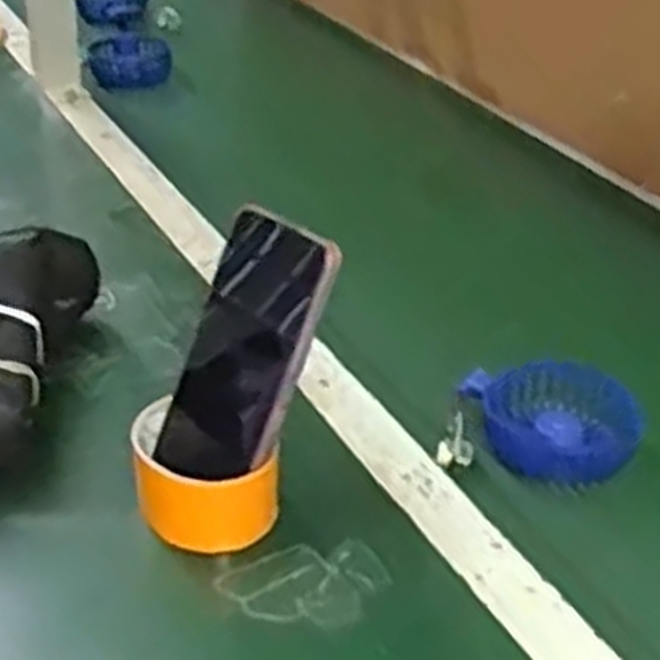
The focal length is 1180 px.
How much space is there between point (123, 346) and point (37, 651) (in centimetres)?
23.4

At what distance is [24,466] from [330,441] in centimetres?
17.2

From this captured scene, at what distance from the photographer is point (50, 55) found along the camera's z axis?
3.615ft

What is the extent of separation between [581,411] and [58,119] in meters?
0.676

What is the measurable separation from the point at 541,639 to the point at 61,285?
39.5 centimetres

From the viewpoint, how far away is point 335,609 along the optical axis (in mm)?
577

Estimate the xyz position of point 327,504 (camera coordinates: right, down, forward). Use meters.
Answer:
(-0.002, 0.095, 0.642)

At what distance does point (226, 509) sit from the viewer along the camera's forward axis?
0.602 m

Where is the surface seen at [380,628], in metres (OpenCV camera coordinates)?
(0.024, 0.145, 0.572)

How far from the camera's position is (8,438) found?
2.110 feet

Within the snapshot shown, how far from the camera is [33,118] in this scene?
1170mm

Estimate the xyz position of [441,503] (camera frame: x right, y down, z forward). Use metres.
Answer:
(0.060, 0.094, 0.645)

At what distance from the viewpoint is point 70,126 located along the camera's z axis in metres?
1.113

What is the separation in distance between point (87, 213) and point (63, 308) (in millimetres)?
151

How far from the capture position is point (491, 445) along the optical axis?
2.269ft

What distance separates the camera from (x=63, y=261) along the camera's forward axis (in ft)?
2.525

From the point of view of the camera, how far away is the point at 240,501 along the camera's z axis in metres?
0.600
